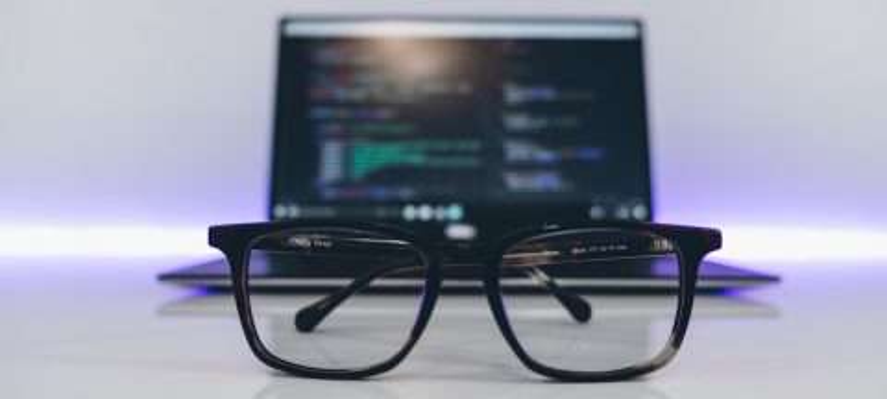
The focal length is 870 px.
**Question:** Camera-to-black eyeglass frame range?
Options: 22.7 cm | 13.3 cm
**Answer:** 22.7 cm

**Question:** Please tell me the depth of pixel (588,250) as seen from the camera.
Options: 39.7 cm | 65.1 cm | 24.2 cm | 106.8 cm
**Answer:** 24.2 cm

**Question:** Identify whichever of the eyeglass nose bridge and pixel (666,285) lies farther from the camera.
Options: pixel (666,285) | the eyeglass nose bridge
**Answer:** pixel (666,285)

